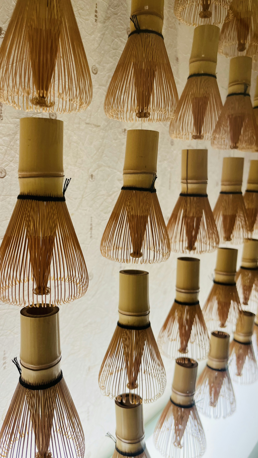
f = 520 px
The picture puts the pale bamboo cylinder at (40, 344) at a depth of thirty-five centimetres.
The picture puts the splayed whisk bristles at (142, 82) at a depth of thirty-nine centimetres.
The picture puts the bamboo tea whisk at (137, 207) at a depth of forty centimetres.
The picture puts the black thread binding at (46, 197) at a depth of thirty-three centimetres.
